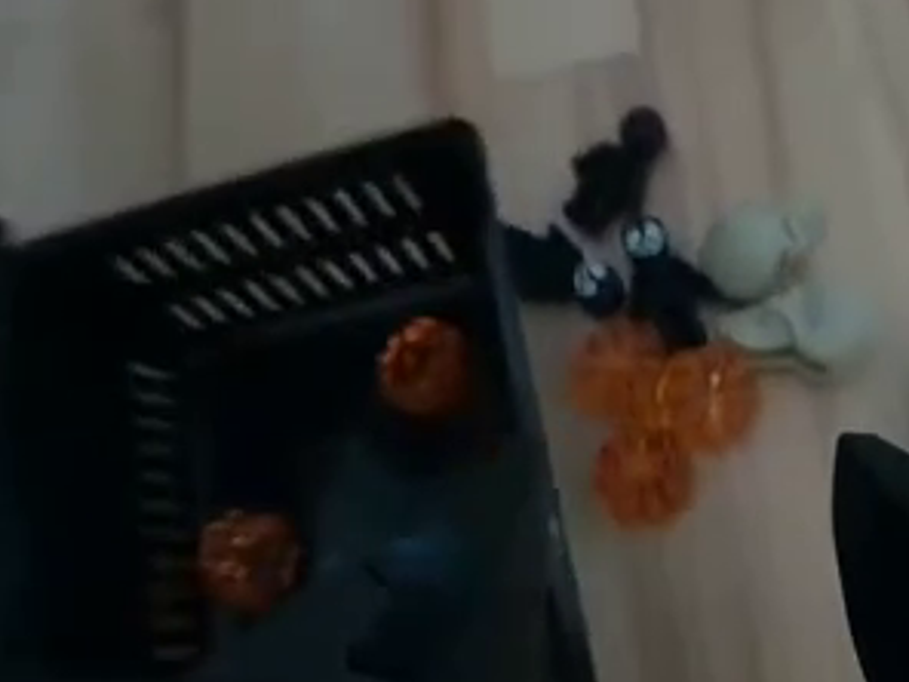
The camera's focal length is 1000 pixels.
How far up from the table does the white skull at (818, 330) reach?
About 1.6 cm
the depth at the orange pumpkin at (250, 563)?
About 23.9 cm
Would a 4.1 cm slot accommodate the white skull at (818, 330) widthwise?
Yes
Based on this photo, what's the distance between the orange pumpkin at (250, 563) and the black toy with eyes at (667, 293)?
About 12.0 cm
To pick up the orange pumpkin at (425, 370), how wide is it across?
About 2.2 cm
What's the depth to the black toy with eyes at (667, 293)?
About 24.2 cm
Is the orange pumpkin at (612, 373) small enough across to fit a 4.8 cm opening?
Yes
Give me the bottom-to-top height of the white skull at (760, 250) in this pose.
About 1.6 cm
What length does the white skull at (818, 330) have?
About 2.9 cm
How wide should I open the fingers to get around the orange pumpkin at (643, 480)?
About 2.2 cm
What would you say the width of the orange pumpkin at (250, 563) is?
About 2.3 cm
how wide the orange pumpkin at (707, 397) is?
About 2.5 cm
